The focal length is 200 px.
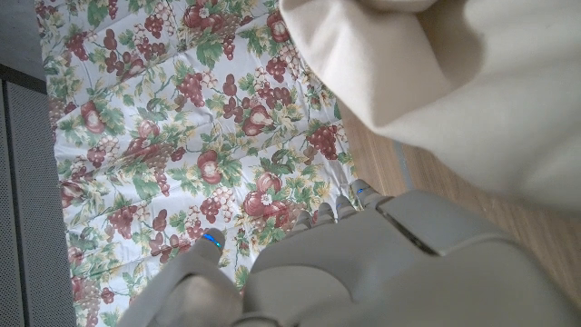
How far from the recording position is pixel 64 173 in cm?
61.9

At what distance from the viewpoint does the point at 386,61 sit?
7.3 centimetres

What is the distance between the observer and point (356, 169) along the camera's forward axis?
49.8 cm

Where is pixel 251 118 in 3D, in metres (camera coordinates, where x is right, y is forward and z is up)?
(-0.099, 0.576, 0.135)

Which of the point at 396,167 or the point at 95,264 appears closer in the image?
the point at 396,167

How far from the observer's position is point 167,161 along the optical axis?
561mm

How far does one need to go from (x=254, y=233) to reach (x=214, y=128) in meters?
0.30

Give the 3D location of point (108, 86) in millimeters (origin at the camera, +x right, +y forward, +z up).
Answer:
(-557, 631, 239)

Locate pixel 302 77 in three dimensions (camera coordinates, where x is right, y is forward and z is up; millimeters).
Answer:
(45, 560, 235)

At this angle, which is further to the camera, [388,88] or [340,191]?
[340,191]

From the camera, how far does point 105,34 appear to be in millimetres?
637

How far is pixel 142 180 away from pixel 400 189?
64.0cm

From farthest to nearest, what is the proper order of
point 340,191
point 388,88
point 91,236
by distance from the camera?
1. point 91,236
2. point 340,191
3. point 388,88

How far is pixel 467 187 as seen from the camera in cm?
15.2

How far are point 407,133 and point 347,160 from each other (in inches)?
18.32

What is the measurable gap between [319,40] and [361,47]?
18 mm

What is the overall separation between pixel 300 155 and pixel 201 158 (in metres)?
0.27

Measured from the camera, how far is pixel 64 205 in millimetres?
603

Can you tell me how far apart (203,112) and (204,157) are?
0.473ft

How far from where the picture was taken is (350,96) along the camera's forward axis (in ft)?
0.25

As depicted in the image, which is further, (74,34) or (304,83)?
(74,34)

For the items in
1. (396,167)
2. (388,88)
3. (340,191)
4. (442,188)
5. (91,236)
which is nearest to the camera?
(388,88)

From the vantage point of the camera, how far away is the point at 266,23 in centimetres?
57.6
